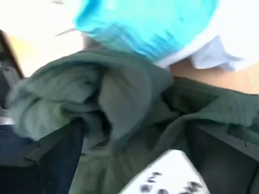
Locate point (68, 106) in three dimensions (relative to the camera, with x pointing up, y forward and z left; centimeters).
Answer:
(-0.6, 10.3, 3.7)

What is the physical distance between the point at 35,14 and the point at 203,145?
0.281 m

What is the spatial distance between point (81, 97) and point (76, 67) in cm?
1.9

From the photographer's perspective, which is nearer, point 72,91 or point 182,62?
point 72,91

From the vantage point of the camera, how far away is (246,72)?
18.4 centimetres

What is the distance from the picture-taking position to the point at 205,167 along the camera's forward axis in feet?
0.288

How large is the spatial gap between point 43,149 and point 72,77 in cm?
5.0

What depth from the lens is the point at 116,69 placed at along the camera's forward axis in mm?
103

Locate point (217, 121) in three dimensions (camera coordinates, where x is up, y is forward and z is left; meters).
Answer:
(-0.014, 0.099, -0.049)

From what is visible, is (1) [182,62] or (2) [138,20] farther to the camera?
(1) [182,62]

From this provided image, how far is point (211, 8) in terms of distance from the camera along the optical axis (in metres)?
0.102

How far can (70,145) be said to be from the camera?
7.9cm

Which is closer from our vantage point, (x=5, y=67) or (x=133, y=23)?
(x=133, y=23)

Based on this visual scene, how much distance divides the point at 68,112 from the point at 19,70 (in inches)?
8.90

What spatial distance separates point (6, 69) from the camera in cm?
27.6

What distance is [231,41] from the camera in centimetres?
11.8

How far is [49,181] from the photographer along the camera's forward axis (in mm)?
61
